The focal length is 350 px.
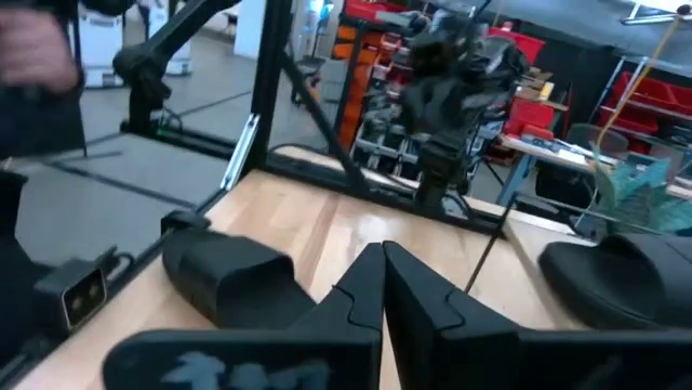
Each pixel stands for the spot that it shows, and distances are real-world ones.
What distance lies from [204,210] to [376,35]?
6.933 ft

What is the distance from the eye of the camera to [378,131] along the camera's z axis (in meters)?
2.33

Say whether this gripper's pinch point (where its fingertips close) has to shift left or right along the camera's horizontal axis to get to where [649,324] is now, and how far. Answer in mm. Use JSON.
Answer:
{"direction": "right", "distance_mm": 196}

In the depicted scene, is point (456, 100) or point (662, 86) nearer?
point (456, 100)

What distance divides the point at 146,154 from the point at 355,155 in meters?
1.43

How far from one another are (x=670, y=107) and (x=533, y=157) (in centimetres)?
275.9

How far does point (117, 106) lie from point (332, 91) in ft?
6.10

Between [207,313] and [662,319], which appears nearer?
[662,319]

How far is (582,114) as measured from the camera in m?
4.34

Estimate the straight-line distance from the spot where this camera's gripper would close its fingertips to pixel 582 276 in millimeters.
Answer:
244

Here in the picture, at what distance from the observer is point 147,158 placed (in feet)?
7.56

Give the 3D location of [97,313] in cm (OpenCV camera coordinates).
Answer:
(-23.9, 11.3, 33.1)

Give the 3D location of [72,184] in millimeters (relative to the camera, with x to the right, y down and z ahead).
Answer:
(-1462, -62, 1835)

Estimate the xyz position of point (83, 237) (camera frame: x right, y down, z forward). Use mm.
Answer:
(-1153, 182, 1508)

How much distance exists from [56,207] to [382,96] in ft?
6.26

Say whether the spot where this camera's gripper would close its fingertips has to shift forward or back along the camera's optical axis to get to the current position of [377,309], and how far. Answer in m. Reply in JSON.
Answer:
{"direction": "back", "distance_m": 0.046}

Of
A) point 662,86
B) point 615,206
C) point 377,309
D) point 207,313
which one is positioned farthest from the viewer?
point 662,86

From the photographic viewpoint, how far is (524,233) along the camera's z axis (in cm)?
37.6

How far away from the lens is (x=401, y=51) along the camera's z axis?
217.1cm

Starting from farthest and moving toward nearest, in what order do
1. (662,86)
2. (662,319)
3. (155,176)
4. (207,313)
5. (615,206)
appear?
(662,86) > (155,176) > (615,206) > (207,313) > (662,319)

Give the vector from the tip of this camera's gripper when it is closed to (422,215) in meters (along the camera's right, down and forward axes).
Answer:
(0.139, 0.019, 0.580)

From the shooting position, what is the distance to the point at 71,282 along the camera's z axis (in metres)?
0.29

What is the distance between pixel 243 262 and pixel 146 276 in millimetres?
123

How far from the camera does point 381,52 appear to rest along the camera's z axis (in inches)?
90.37

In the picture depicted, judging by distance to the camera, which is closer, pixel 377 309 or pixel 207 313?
pixel 377 309

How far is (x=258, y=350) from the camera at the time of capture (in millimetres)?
33

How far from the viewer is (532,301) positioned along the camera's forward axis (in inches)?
20.89
